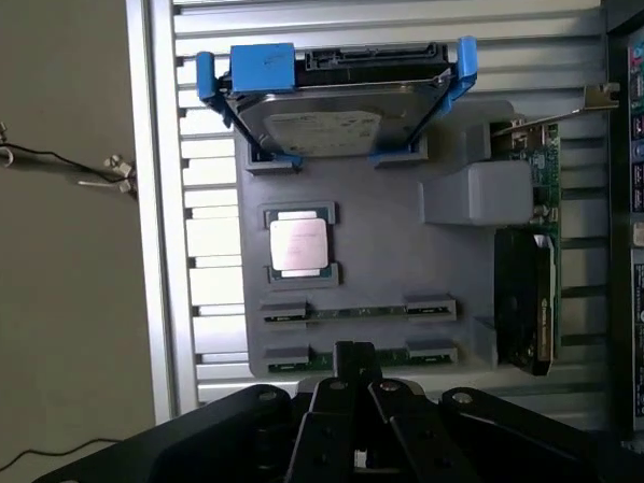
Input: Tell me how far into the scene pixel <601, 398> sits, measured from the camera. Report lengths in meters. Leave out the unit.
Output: 0.344
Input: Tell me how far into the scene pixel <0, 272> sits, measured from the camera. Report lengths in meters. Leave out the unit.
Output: 1.216
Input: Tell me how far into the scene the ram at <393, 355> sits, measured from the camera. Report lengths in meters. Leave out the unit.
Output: 0.326
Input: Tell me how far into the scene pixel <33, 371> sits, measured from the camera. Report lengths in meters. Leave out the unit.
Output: 1.230
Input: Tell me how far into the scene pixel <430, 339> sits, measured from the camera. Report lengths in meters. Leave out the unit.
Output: 0.333
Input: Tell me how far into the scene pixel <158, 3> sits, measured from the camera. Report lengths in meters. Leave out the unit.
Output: 0.333
